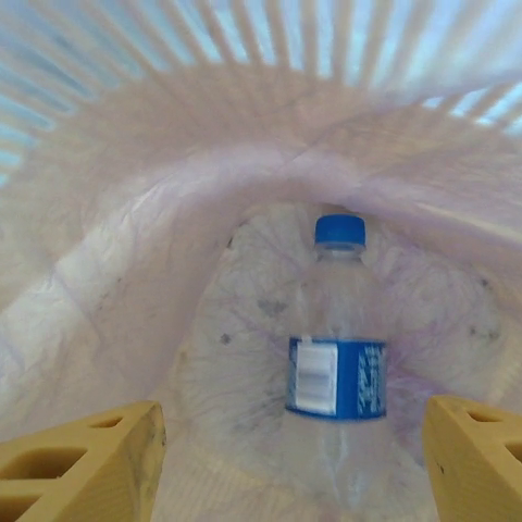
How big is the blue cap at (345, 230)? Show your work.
Physical size ≈ 2.8 cm
Endpoints: (315, 230), (364, 230)
Size in the image = 364 - 315 = 49 px
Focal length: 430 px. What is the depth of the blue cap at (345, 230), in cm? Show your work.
Distance from the camera = focal length · physical size / size in the image = 430 · 2.8 / 49 = 24.6 cm
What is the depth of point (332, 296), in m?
0.24
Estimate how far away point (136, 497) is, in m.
0.08
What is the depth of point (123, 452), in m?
0.07
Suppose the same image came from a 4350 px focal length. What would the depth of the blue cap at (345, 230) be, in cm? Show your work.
Distance from the camera = focal length · physical size / size in the image = 4350 · 2.8 / 49 = 248.6 cm
